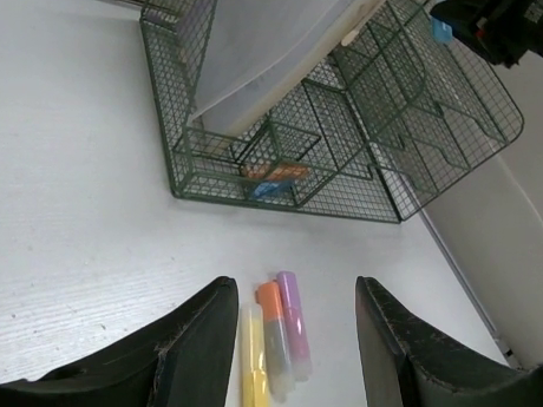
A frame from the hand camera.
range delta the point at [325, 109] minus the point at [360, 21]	37.1 cm
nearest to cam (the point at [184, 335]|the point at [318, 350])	the point at [184, 335]
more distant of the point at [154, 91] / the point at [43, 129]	the point at [154, 91]
